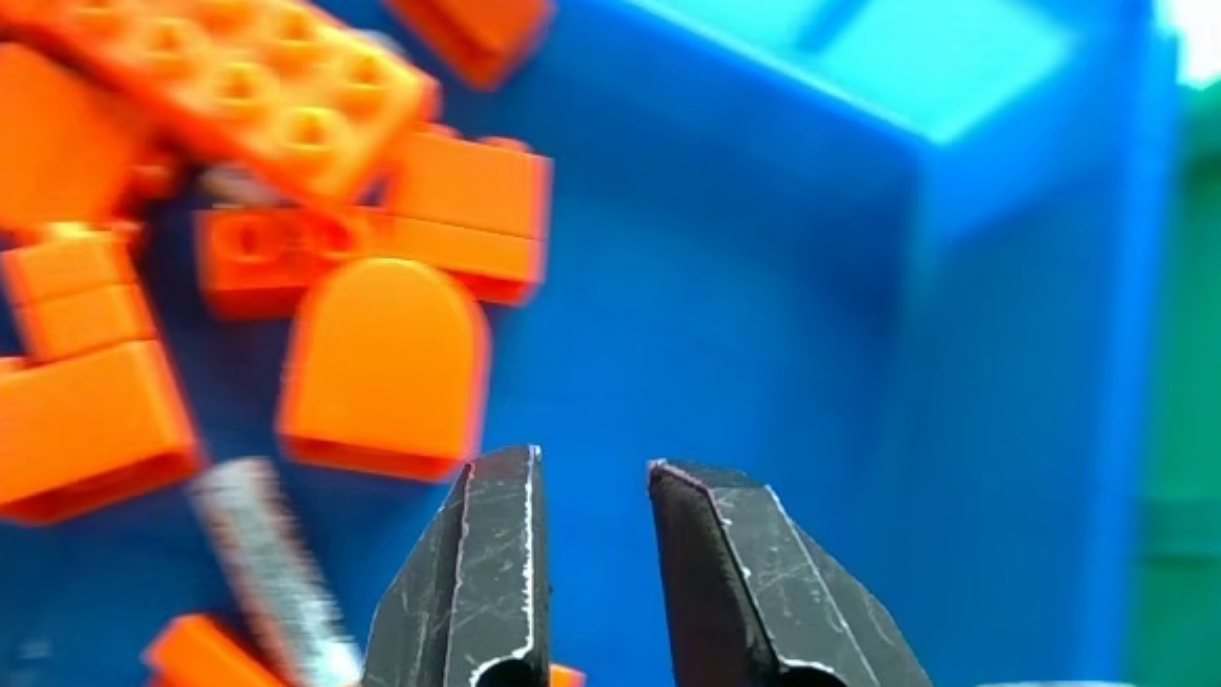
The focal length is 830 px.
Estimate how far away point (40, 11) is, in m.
0.136
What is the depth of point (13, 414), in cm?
12.9
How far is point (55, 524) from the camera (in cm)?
14.7
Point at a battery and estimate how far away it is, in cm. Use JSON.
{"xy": [272, 572], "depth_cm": 14.8}
